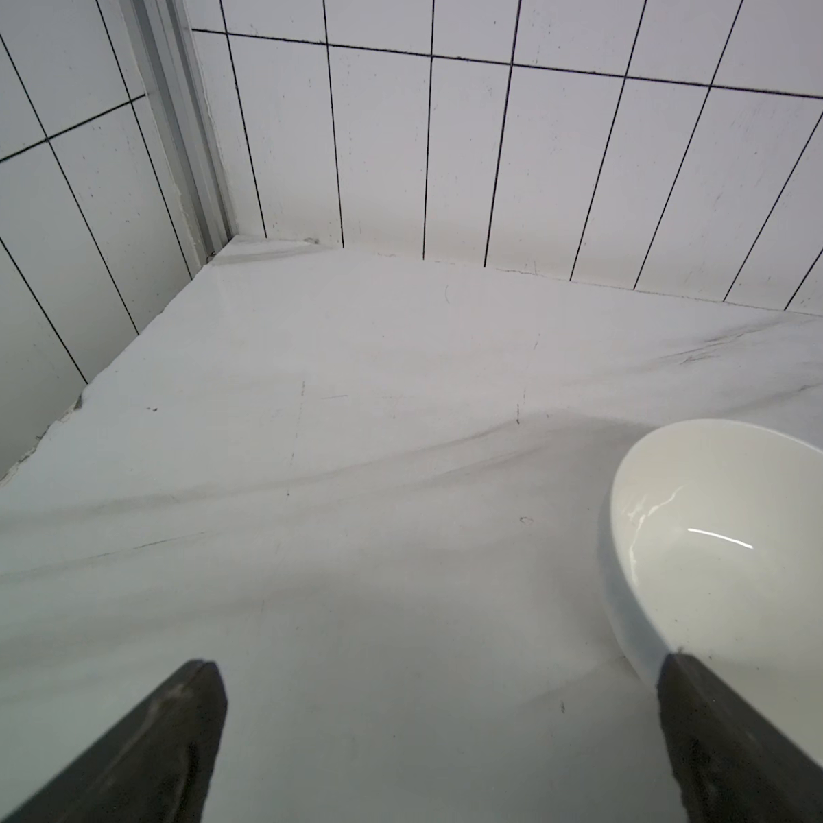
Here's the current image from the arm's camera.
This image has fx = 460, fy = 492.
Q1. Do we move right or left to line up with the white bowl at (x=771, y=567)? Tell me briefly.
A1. Hmm, right.

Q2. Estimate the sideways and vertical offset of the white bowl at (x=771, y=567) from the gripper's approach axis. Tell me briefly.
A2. Shift 14.6 cm right and 5.3 cm down.

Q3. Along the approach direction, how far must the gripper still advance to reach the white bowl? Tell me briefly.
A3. 8.3 cm forward.

